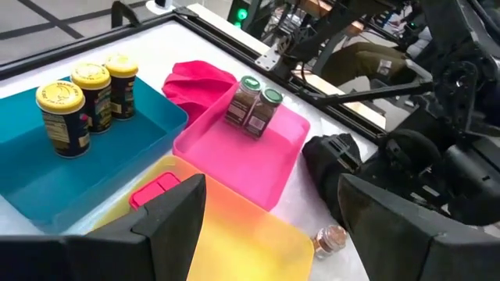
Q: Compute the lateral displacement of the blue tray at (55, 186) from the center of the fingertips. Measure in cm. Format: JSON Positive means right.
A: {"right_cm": -28.6}
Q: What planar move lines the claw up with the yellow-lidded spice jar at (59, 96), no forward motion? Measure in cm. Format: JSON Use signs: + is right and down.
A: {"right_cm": -25.4, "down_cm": -0.2}
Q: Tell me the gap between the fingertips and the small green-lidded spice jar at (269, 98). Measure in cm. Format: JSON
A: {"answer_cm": 38.5}
